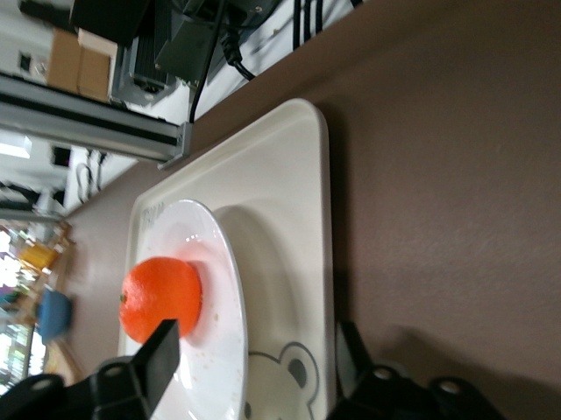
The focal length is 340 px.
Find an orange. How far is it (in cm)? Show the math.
Position in the image: (162, 290)
Edge pixels: (121, 300), (201, 300)
Span in the image = 201 − 121 = 80 px
Actual span ≈ 5.6 cm
Depth = focal length × actual span / span in the image = 340 × 5.6 / 80 = 23.8 cm
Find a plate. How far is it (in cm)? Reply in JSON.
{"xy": [205, 389], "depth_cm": 23.7}
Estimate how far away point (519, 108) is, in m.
0.12
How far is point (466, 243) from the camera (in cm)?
13.3
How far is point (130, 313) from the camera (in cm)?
23.3
